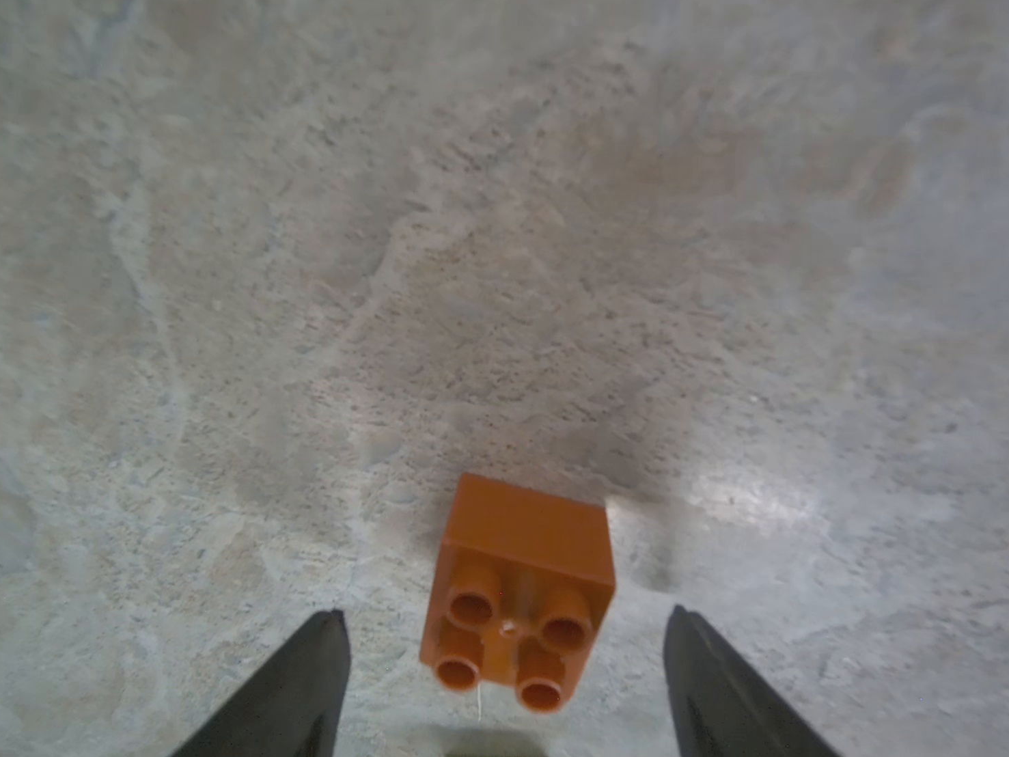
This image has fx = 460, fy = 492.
Does the brown square plastic brick fit in 1 cm of space side to side? True or false? False
Compute the depth of the brown square plastic brick in camera coordinates. (in centimeters) Just the number. 7.9
